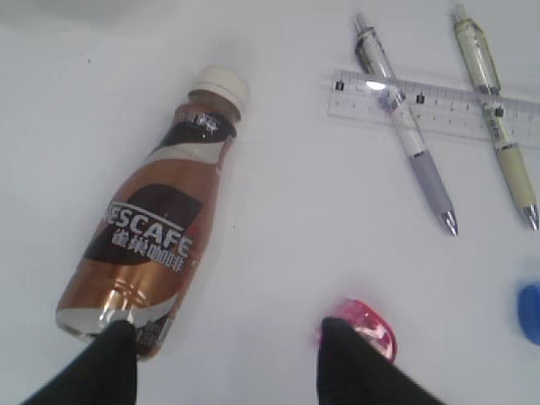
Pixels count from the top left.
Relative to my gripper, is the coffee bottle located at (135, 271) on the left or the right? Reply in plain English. Relative to my fingers, the coffee bottle located at (135, 271) is on my left.
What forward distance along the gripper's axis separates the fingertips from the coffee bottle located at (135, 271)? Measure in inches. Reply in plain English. The gripper's remaining advance to be level with the coffee bottle located at (135, 271) is 4.4 in.
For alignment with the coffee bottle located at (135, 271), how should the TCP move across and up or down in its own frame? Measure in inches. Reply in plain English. In the gripper's frame, pointing the fingers straight at the coffee bottle located at (135, 271) calls for a shift of 1.7 in to the left and 1.3 in down.
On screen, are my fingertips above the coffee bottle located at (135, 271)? No.
